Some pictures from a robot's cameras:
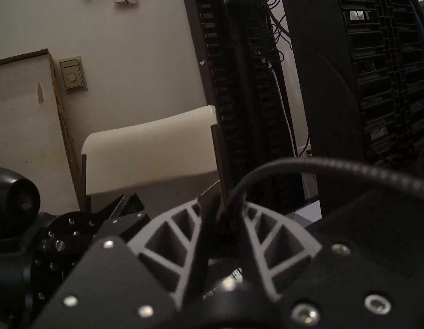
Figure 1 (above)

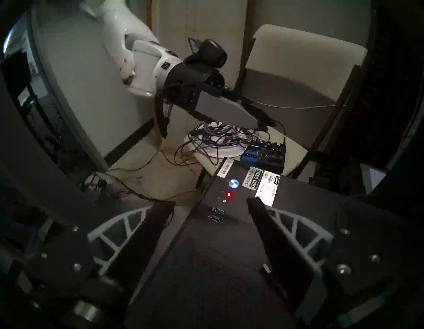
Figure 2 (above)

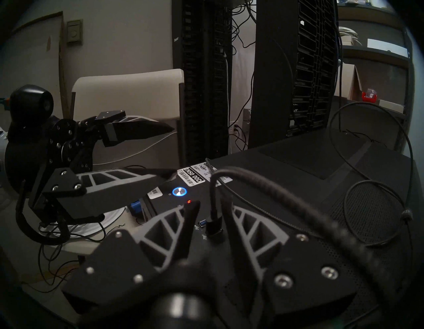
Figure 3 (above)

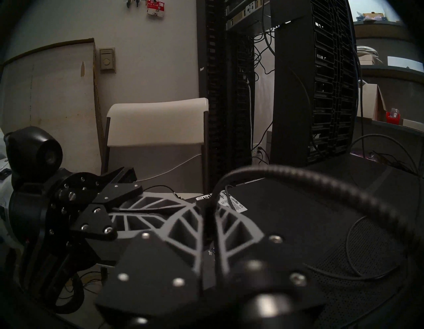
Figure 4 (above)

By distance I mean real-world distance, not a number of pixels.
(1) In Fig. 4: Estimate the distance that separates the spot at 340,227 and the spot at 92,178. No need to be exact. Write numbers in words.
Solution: Two hundred ninety-one millimetres
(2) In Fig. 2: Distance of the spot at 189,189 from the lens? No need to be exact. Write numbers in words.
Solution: One thousand eighty-four millimetres
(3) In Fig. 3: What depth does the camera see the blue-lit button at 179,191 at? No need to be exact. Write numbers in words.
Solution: One hundred ninety-nine millimetres
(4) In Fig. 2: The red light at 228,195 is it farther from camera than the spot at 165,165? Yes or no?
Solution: No
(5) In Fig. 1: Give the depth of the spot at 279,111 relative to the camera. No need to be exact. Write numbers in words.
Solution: One thousand eighty-four millimetres
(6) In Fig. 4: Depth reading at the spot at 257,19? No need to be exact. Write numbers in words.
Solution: Six hundred eighty-seven millimetres
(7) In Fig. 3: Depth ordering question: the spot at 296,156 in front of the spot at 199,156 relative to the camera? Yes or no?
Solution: Yes
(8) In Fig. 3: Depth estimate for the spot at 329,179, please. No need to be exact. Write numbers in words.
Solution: Two hundred twenty-seven millimetres
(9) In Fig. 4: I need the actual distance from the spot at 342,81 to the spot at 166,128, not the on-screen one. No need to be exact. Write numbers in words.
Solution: Six hundred eighty-nine millimetres
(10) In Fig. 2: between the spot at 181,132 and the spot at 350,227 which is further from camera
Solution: The spot at 181,132
